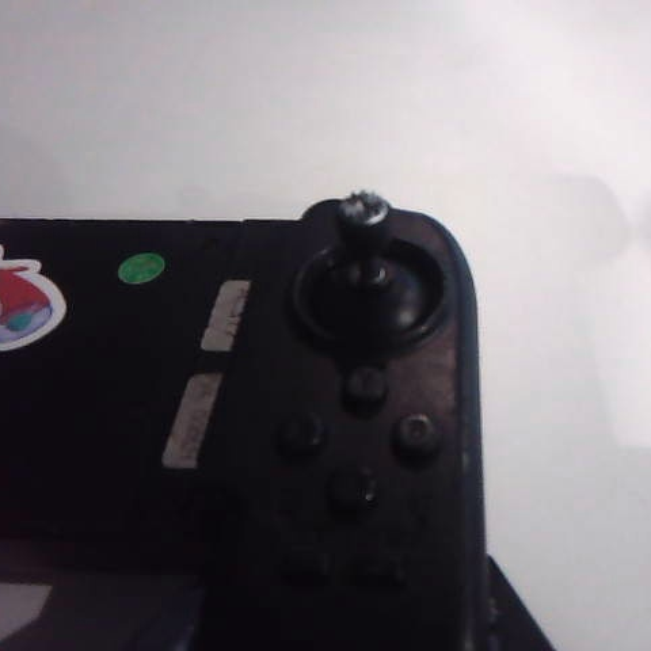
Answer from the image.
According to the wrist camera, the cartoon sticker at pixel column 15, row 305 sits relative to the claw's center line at 16 millimetres up.
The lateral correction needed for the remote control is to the left.
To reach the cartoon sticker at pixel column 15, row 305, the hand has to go left.
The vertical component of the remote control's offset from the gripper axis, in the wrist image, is 15 millimetres up.
